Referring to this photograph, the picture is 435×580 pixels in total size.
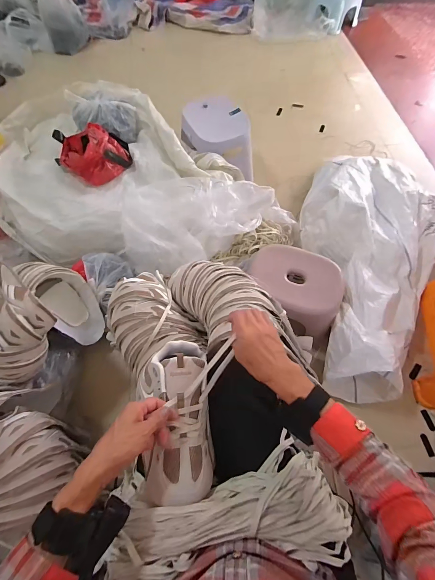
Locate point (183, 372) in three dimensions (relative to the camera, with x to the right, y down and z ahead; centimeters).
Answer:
(-5.5, 13.4, 45.1)

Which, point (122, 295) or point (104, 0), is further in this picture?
point (104, 0)

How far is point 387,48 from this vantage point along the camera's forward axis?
1791 mm

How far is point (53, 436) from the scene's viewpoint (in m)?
0.632

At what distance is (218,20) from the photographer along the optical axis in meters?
1.855

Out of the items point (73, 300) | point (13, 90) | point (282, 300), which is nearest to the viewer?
point (282, 300)

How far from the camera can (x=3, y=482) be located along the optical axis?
0.571m

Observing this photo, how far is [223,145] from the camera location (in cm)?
102.6

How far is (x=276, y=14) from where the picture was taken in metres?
1.791

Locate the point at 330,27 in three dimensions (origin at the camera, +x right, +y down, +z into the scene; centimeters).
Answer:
(70.0, -163.1, 173.5)

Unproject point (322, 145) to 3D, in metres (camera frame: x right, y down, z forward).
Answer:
(0.506, -0.697, 1.349)

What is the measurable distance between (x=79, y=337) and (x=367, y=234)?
95.2cm

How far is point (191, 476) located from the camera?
1.304ft

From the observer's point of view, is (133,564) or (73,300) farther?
(73,300)

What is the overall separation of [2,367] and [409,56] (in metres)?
2.573

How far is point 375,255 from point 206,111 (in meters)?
0.811

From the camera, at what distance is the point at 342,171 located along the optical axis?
103.5 cm

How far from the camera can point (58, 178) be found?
3.147 ft

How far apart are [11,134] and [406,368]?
176.5 cm

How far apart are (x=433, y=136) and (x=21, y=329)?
79.89 inches

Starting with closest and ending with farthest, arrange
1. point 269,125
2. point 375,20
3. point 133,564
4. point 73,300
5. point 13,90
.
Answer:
point 133,564 → point 73,300 → point 269,125 → point 13,90 → point 375,20

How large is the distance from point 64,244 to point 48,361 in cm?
39.5

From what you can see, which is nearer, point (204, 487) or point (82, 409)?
point (204, 487)
